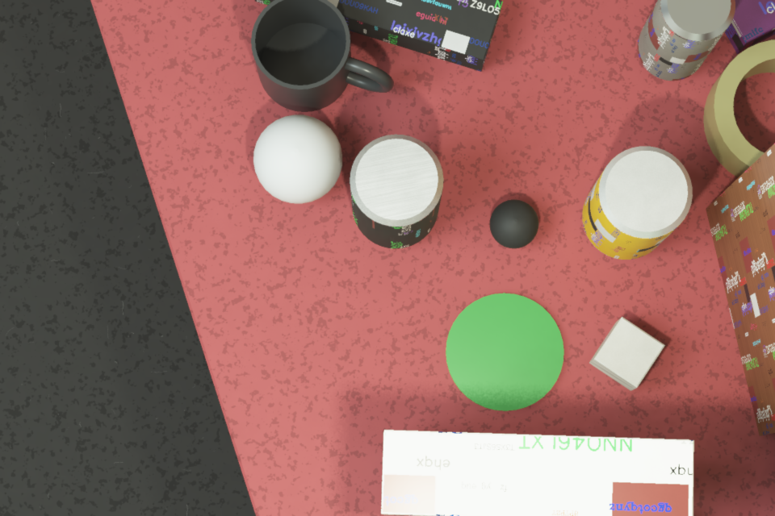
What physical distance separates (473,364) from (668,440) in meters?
0.31

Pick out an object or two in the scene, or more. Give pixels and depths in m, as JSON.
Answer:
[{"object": "coaster", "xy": [504, 351], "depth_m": 1.464}, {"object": "mug", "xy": [309, 56], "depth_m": 1.494}]

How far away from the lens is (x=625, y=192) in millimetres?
1361

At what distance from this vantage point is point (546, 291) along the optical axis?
1474 millimetres

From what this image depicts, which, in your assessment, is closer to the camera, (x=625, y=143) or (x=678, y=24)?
(x=678, y=24)

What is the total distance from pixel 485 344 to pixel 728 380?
7.32 inches

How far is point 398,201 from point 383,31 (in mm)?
172

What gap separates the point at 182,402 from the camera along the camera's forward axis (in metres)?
2.15

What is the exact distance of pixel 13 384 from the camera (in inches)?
84.63

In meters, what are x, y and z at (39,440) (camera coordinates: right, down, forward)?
(-0.384, 0.202, 2.142)

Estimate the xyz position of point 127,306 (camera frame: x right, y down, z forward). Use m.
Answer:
(-0.290, 0.054, 2.162)

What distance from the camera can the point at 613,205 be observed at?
4.461 ft

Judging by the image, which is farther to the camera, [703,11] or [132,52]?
[132,52]

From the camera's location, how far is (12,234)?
2.17 meters

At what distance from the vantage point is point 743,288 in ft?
4.61

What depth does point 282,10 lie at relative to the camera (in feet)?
4.75

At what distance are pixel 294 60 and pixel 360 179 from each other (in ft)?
0.56
